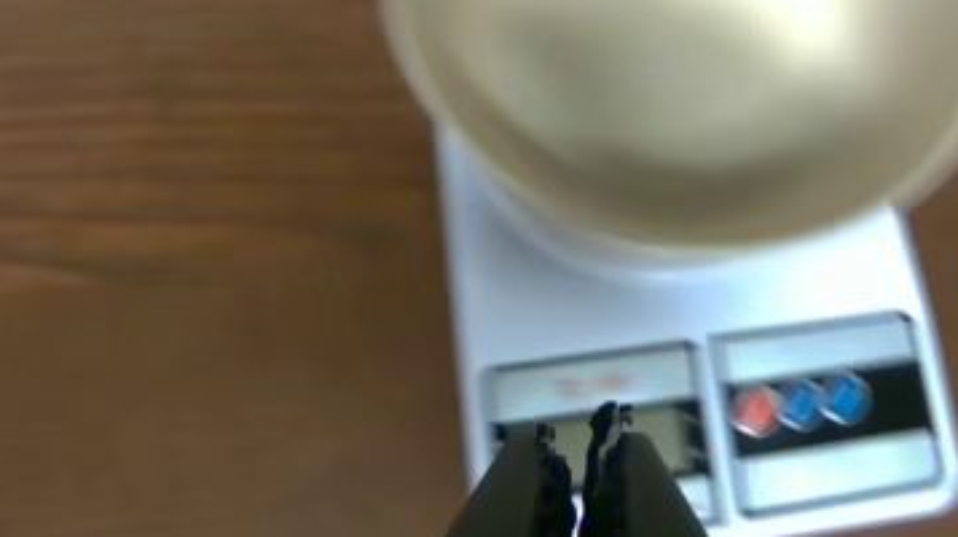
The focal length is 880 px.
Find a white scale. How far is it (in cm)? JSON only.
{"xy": [766, 350], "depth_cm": 27.6}
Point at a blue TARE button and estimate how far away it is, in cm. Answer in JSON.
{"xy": [849, 404], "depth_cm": 27.4}
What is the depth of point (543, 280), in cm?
27.8
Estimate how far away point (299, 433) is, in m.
0.28
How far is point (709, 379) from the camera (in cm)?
27.2
